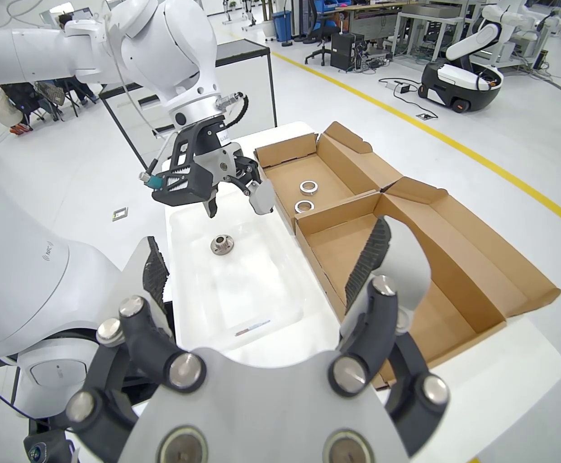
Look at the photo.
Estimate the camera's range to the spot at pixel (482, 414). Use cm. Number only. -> 30.1
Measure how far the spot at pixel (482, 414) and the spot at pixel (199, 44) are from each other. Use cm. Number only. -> 62.2
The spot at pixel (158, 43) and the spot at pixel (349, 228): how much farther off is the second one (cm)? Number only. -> 31.1
